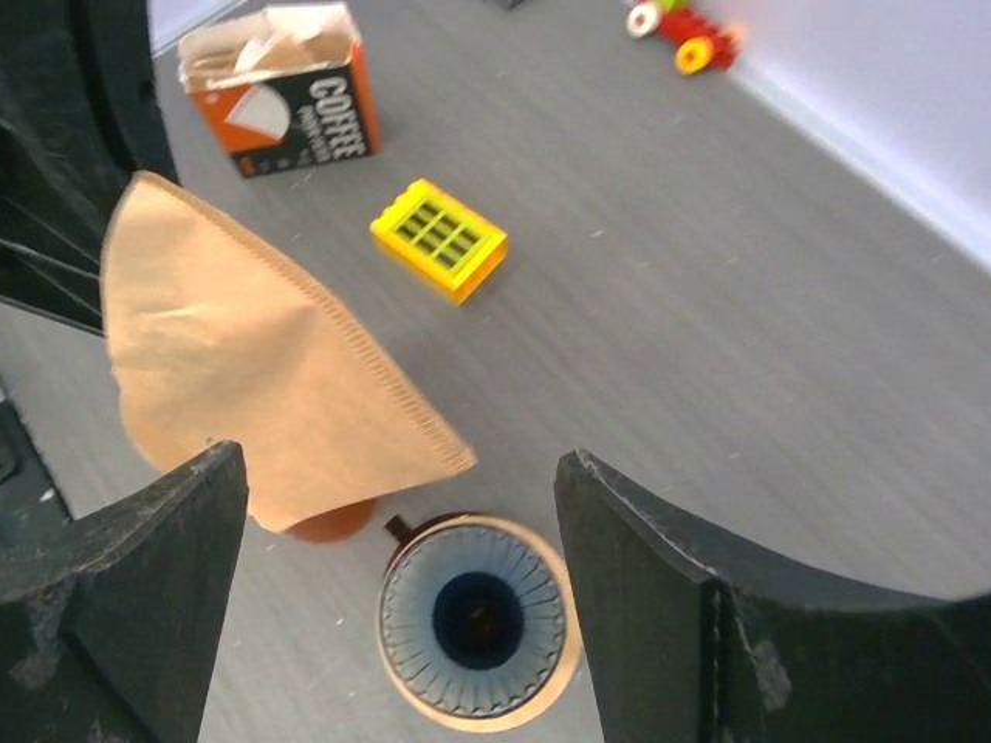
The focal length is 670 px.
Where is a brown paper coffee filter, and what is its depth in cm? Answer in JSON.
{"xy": [250, 364], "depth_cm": 19.0}
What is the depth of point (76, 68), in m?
0.151
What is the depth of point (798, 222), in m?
0.565
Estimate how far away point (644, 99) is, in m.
0.626
